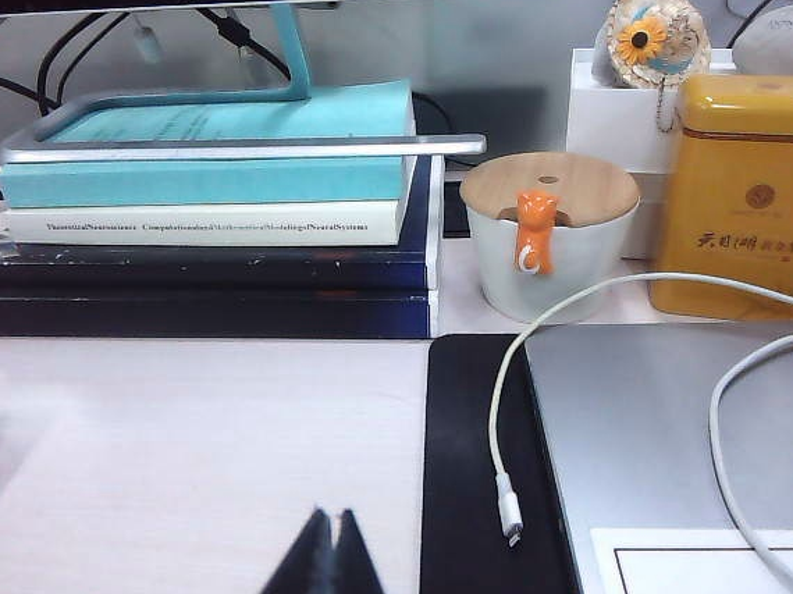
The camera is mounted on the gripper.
Turn the picture a quarter turn clockwise: would the white cup be below or above the laptop? Return JSON. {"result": "above"}
Of the laptop or the white cup, which one would someone be wrong to call the one on the left in this photo? Return JSON. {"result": "the laptop"}
